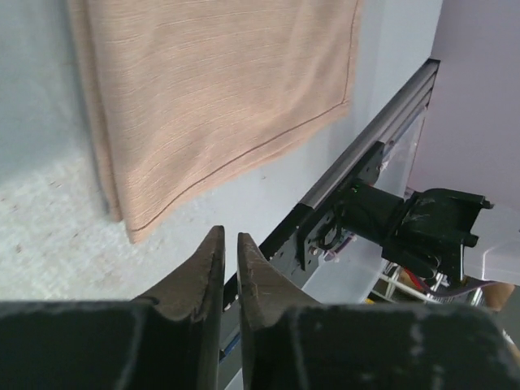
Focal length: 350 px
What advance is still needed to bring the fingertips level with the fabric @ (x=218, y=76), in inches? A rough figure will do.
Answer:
4
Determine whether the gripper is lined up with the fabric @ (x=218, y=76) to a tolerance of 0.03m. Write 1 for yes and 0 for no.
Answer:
1
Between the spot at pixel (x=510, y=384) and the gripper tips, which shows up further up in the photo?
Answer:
the gripper tips
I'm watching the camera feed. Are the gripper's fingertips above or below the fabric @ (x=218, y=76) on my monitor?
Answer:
below
